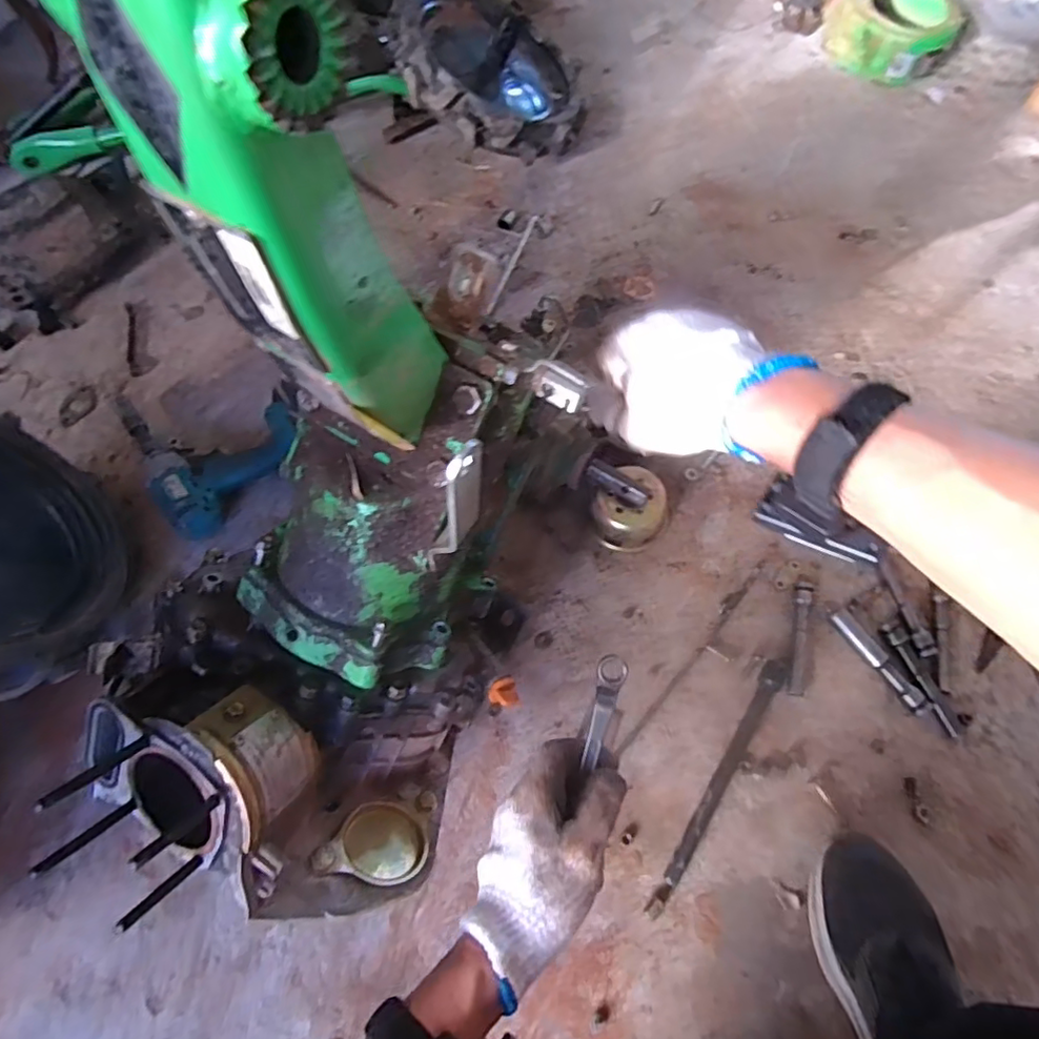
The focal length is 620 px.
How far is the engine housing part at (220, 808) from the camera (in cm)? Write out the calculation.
Edge pixels: (37, 802), (449, 775)
Physical span ≈ 31.7 cm
Span in the image = √((449 − 37)² + (802 − 775)²) = 413 px
Distance from the camera = focal length × physical span ÷ span in the image = 620 × 31.7 ÷ 413 = 47.6 cm
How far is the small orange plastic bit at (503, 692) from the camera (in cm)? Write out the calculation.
Edge pixels: (505, 676), (505, 708)
Physical span ≈ 2.8 cm
Span in the image = 708 − 676 = 32 px
Distance from the camera = focal length × physical span ÷ span in the image = 620 × 2.8 ÷ 32 = 54.2 cm
